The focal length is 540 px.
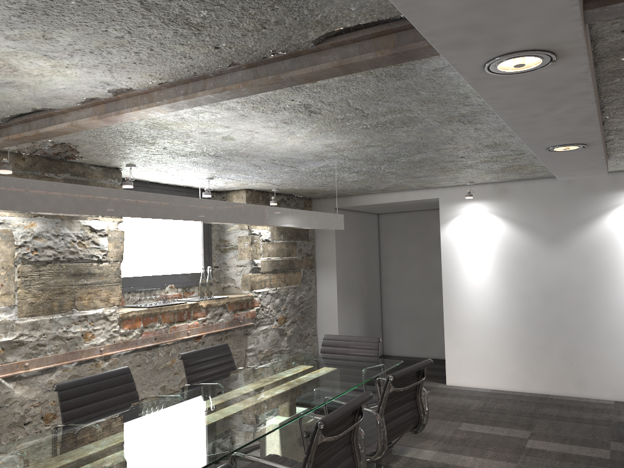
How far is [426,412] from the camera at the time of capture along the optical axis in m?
3.15

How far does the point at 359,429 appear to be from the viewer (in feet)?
8.13

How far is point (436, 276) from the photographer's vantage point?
288 inches

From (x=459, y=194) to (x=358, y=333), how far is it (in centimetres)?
229

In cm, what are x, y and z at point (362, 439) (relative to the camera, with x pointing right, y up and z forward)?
(23, -94, 246)

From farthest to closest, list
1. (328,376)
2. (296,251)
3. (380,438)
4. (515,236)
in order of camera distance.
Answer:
(296,251)
(515,236)
(328,376)
(380,438)

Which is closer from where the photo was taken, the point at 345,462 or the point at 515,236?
the point at 345,462

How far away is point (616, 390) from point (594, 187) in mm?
1912

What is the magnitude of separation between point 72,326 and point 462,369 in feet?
12.9

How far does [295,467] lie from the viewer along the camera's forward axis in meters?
2.54

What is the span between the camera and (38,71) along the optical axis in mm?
1973

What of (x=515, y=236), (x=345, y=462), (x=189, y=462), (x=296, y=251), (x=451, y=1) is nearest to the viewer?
(x=451, y=1)

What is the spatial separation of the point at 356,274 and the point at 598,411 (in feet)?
10.3

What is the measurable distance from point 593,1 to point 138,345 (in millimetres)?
3719

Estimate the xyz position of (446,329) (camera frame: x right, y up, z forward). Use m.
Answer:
(1.46, -1.03, 5.86)

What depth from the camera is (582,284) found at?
5.21 m

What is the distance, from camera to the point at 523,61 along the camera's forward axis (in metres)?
1.62

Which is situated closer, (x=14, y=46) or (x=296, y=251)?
(x=14, y=46)

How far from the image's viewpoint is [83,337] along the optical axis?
375cm

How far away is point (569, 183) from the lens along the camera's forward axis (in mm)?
5285

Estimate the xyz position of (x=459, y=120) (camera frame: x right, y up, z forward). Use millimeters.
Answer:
(797, 613, 2914)

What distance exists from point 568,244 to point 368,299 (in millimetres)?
2806
